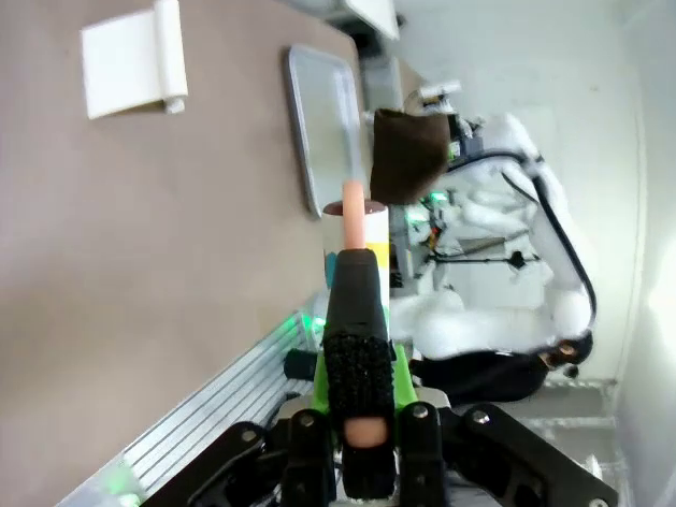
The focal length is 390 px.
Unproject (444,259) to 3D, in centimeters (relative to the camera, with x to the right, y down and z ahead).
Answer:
(76.1, 3.8, 270.6)

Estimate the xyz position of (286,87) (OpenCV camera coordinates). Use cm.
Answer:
(-9.9, -31.9, 69.5)

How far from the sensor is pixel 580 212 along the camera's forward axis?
10.691 ft

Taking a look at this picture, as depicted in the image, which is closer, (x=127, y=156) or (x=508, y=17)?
(x=127, y=156)

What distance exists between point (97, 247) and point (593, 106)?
3.912 meters

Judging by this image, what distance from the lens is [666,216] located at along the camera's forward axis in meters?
2.332

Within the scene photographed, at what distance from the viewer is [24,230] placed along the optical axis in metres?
0.272

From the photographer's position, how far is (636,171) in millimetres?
2835

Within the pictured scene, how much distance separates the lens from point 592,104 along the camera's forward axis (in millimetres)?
2904

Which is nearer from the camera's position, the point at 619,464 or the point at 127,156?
the point at 127,156

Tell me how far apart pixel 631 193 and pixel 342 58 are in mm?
3398

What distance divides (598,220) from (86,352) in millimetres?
4005

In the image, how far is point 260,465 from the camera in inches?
3.77

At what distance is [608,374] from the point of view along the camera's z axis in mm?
3440

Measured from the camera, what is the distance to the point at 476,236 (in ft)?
9.537

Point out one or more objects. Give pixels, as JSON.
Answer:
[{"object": "bottle", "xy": [377, 229]}]

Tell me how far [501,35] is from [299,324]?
3551mm

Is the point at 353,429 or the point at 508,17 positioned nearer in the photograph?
the point at 353,429
